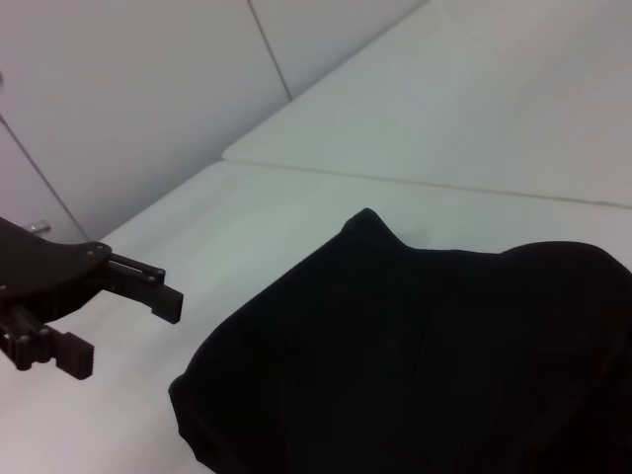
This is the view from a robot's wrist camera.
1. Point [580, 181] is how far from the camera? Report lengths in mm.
The depth is 506 mm.
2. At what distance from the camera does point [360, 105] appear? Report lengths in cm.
Estimated at 85.7 cm.
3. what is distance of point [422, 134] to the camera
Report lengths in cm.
The depth is 70.0 cm.
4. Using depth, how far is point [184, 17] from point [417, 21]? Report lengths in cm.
It comes to 43.1 cm.
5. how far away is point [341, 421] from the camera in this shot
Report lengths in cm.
Point [341, 421] sits about 38.0 cm away.
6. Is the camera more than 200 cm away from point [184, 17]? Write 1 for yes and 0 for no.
0
